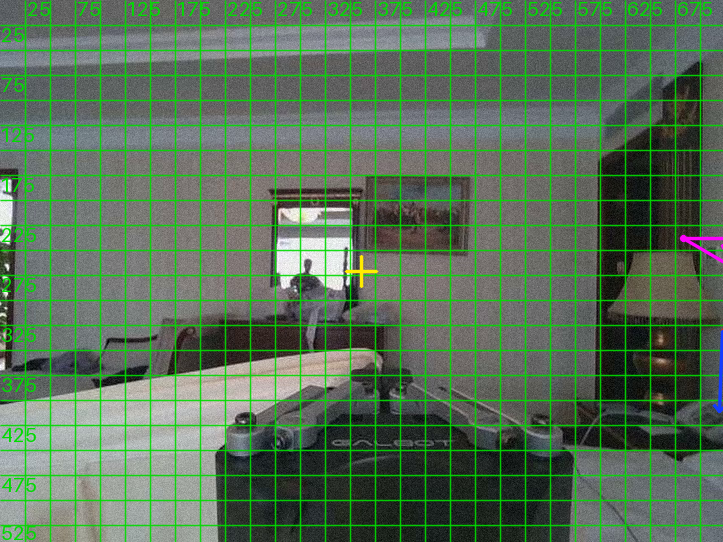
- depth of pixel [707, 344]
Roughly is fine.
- 2.1 m
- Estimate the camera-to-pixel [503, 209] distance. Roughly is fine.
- 3.4 m
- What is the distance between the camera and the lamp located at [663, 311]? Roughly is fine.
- 1.9 m
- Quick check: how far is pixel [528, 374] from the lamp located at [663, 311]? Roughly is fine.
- 1.6 m
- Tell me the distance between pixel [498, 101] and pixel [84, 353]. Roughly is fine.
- 3.9 m
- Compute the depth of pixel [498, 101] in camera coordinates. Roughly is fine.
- 3.3 m
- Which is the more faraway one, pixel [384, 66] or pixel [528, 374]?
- pixel [528, 374]
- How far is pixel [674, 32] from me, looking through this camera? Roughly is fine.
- 2.3 m
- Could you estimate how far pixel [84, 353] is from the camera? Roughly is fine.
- 3.6 m
